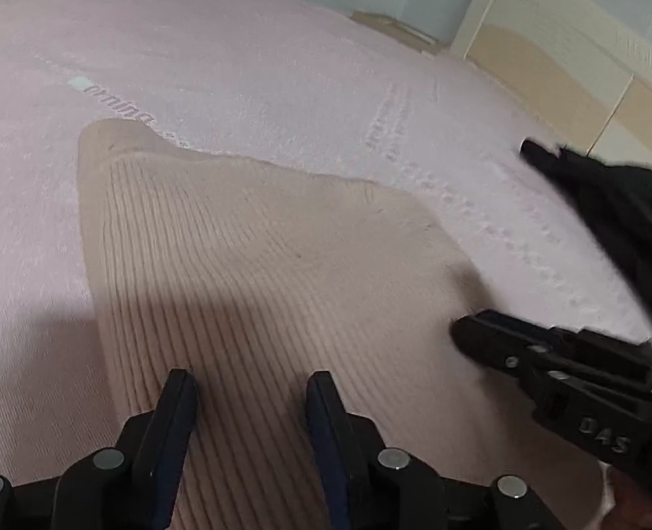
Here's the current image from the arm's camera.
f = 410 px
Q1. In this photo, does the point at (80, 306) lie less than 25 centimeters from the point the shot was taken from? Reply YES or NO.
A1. YES

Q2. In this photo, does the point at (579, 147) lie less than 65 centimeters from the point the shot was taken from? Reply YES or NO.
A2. NO

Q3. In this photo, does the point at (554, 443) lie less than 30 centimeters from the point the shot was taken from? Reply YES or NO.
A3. YES

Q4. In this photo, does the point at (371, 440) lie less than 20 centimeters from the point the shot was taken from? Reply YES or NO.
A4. YES

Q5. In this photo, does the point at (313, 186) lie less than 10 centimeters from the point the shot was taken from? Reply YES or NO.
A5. NO

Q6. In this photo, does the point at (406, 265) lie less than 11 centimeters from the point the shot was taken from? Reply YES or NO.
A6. NO

